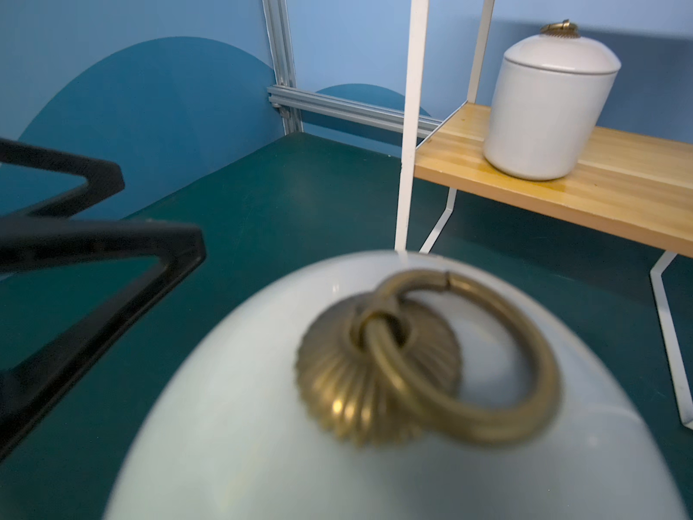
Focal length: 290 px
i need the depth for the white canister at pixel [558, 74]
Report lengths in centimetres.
20.5 centimetres

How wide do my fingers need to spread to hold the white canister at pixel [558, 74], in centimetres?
7.8 centimetres

